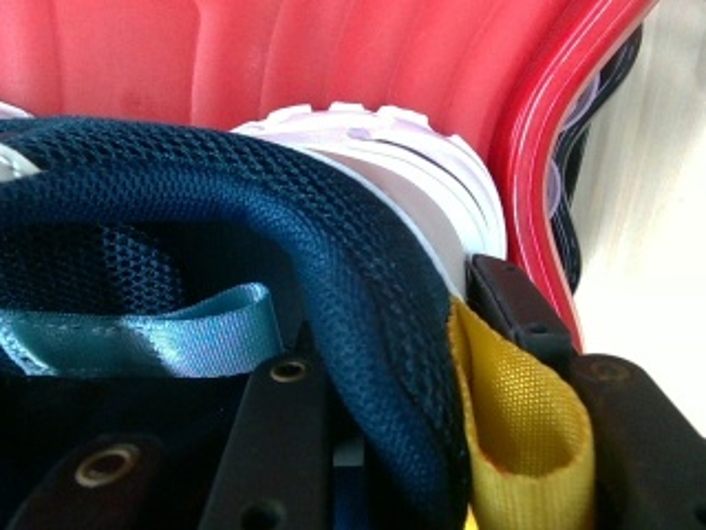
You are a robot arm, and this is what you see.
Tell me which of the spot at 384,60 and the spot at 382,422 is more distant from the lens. Looks like the spot at 384,60.
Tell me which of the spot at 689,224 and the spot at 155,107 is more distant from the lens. Looks like the spot at 689,224.
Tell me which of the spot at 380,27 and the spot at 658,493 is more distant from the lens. Looks like the spot at 380,27.
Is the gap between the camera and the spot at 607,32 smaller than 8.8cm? no
